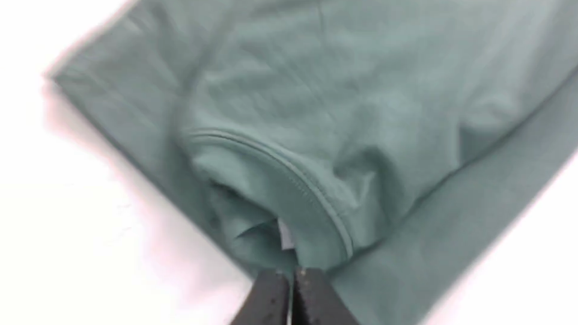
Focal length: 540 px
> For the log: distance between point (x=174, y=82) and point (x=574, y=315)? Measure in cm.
24.8 centimeters
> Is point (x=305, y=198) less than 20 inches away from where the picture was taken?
yes
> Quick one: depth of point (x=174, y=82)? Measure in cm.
30.6 centimeters
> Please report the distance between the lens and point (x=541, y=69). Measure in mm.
277 millimeters
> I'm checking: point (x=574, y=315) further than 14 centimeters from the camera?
yes
